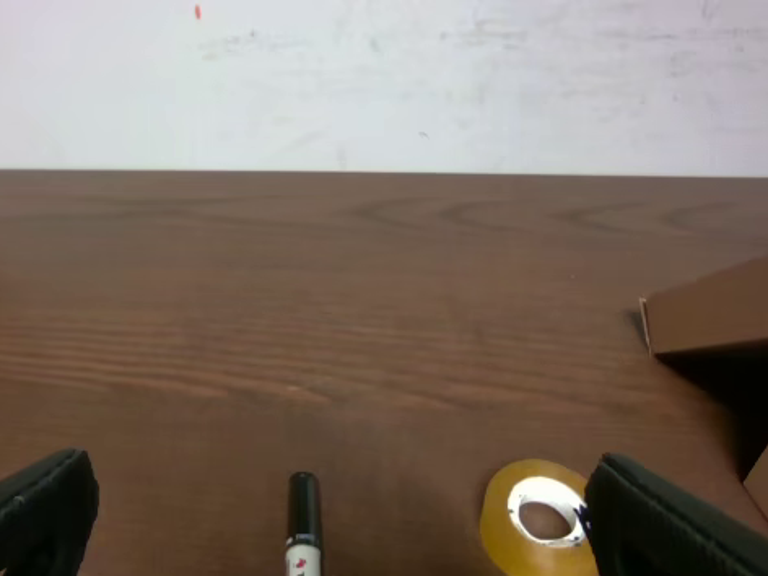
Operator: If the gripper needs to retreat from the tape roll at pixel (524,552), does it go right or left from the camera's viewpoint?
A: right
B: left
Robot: B
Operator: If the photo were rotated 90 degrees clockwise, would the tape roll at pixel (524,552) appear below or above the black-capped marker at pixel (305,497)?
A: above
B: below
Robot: B
